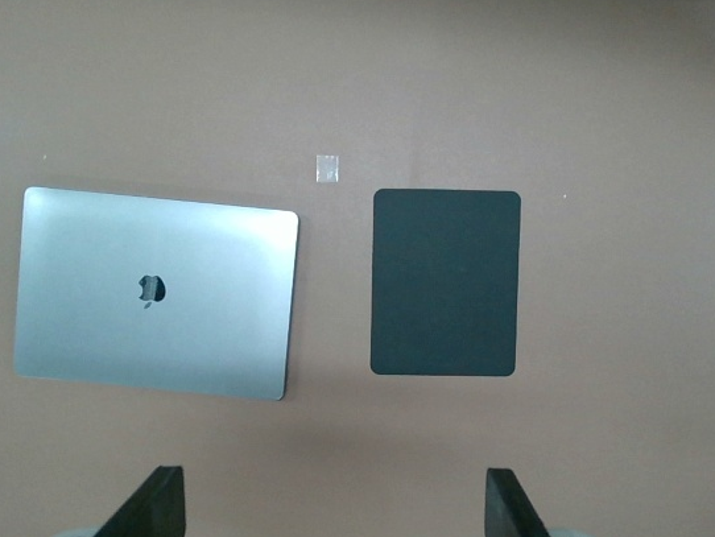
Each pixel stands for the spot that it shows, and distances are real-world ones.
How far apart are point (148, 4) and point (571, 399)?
2.117 ft

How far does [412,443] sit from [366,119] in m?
0.368

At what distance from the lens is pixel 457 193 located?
0.568 meters

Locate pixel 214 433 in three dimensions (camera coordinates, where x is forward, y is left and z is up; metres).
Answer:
(0.579, 0.163, -0.189)

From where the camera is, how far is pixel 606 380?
1.866 feet

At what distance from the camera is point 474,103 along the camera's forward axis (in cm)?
56.6

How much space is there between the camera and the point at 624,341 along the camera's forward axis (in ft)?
1.861

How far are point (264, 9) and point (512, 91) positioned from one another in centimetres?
28.6

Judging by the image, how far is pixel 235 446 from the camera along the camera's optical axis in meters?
0.579

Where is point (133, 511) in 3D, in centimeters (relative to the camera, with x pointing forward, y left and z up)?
(12.2, 5.4, -5.9)

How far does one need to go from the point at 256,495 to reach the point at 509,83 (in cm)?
54.5

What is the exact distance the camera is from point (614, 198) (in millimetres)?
564

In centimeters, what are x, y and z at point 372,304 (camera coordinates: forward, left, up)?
(57.3, -1.7, -4.0)

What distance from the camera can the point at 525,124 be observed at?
22.23 inches

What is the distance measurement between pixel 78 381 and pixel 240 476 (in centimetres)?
21.4

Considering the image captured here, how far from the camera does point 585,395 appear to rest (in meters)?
0.570

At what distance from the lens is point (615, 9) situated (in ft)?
1.837

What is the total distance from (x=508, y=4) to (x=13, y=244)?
61.2cm
